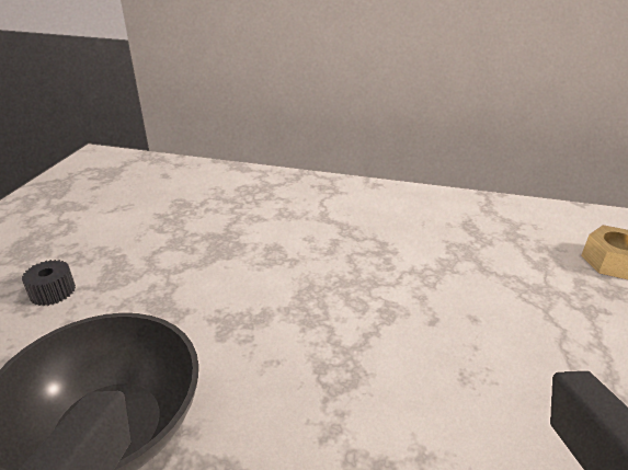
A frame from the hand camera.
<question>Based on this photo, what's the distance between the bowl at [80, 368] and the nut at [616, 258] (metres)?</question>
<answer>A string stretched from the bowl at [80, 368] to the nut at [616, 258] would measure 0.358 m.</answer>
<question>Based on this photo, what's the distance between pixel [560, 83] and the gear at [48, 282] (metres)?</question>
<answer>A string stretched from pixel [560, 83] to the gear at [48, 282] would measure 0.513 m.</answer>
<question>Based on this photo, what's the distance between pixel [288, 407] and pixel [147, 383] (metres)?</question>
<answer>A string stretched from pixel [288, 407] to pixel [147, 383] would measure 0.078 m.</answer>
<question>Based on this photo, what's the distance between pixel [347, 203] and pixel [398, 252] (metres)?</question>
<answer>A string stretched from pixel [347, 203] to pixel [398, 252] would measure 0.083 m.</answer>
